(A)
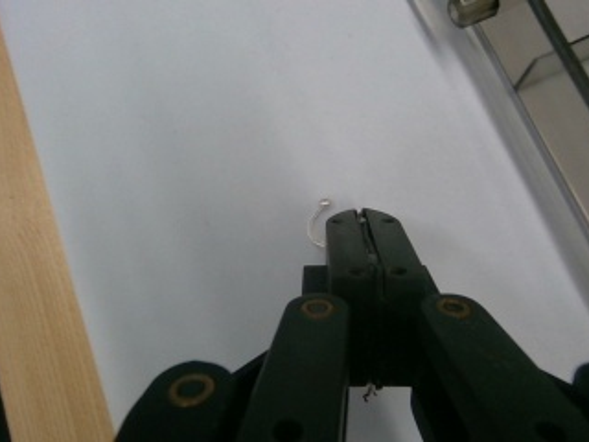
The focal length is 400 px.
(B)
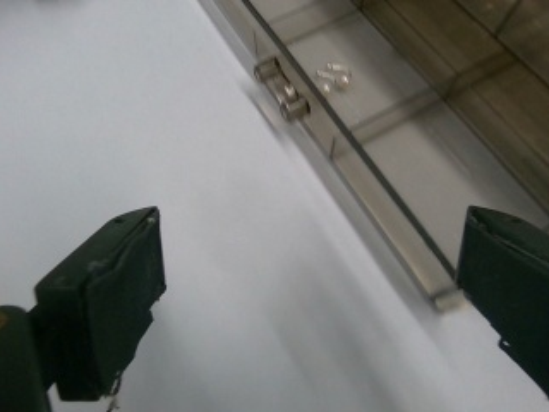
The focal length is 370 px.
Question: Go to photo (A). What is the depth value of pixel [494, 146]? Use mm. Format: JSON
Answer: {"result_mm": 114}

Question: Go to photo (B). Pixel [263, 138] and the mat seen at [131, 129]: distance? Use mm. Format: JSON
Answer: {"result_mm": 64}

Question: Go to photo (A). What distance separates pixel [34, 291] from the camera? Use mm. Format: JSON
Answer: {"result_mm": 159}

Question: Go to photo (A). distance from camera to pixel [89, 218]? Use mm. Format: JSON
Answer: {"result_mm": 137}

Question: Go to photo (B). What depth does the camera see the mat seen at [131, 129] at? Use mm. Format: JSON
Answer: {"result_mm": 180}

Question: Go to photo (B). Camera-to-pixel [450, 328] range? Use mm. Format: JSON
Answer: {"result_mm": 142}

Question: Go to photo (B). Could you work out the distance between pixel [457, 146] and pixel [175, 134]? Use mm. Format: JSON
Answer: {"result_mm": 133}

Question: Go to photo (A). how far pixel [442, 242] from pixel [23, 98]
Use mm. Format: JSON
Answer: {"result_mm": 151}

